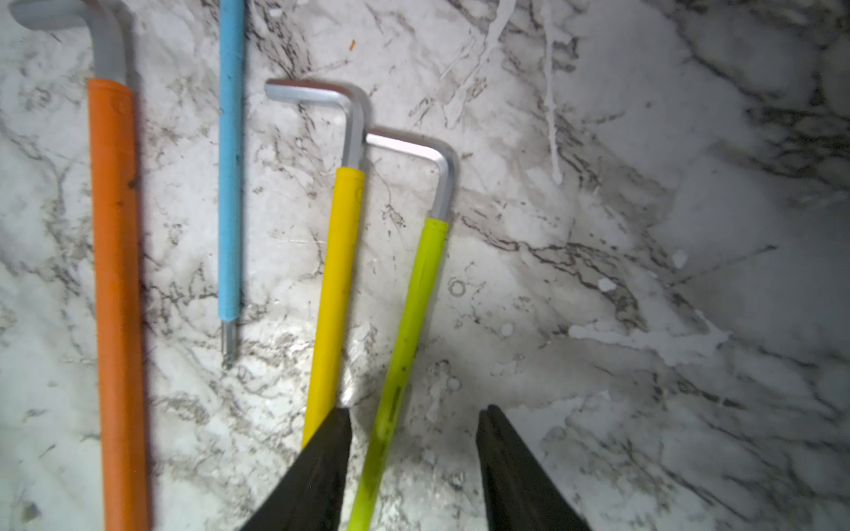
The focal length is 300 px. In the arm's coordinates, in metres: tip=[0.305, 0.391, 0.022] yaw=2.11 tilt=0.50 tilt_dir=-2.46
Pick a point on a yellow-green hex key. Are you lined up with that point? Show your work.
Yellow-green hex key: at (396, 140)
Where the gripper would land: (419, 418)
Gap right in the picture ≈ -0.008 m
Gap up in the picture ≈ 0.088 m
Picture right, in the arm's axes = (cos(yaw), sin(yaw)) = (cos(2.11), sin(2.11)) = (-0.513, 0.858)
Picture up, in the arm's axes = (-sin(yaw), cos(yaw)) = (-0.858, -0.513)
Move = gap right · picture right + gap up · picture up = -0.008 · (-0.513, 0.858) + 0.088 · (-0.858, -0.513) = (-0.071, -0.052) m
Target = tip + move = (0.305, 0.391) + (-0.071, -0.052) = (0.234, 0.339) m
Distance to move = √((-0.071)² + (-0.052)²) = 0.088 m
Lined up (within 0.02 m)? 0.088 ≥ 0.02, so no
